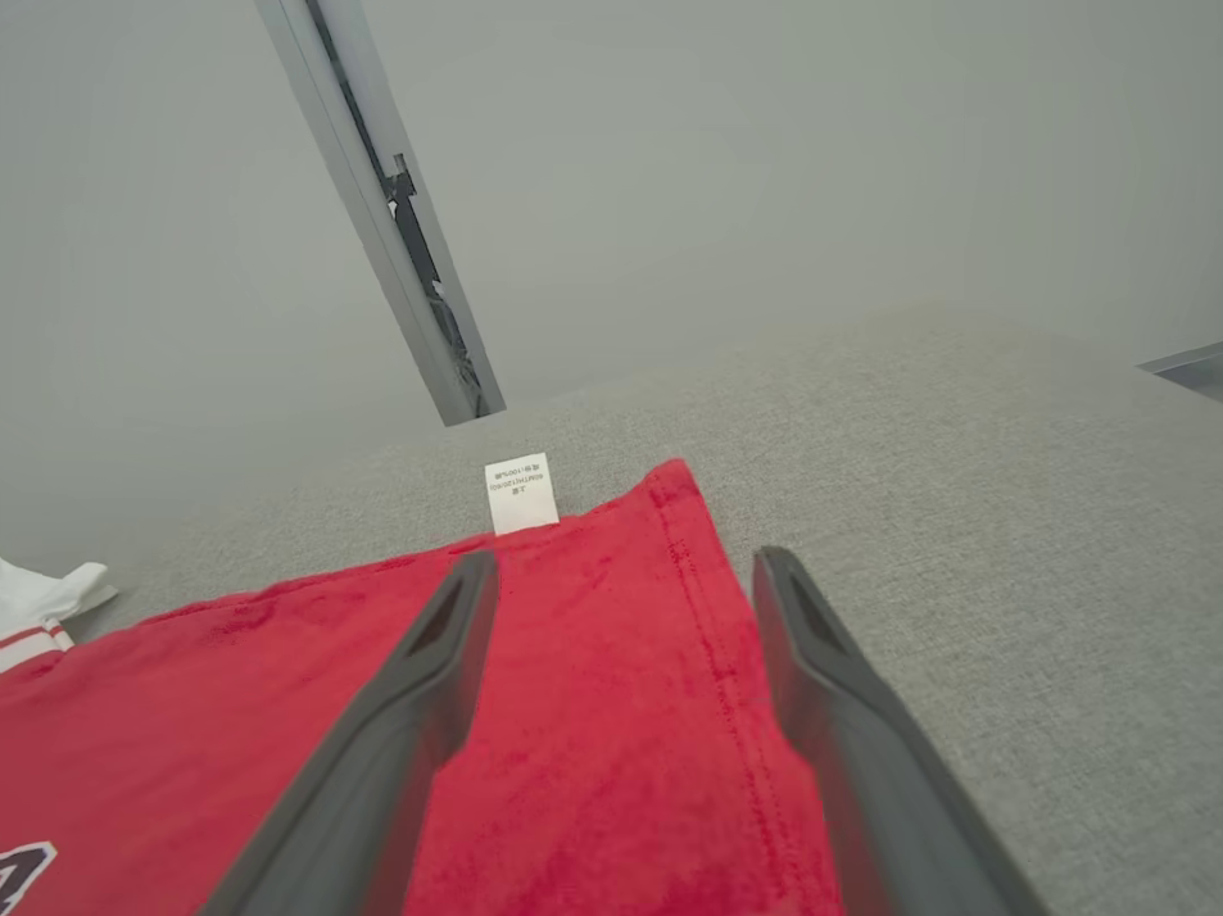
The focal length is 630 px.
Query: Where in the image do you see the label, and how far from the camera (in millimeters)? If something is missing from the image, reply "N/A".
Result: (520, 493), 245 millimeters
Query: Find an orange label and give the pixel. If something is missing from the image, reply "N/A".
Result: N/A
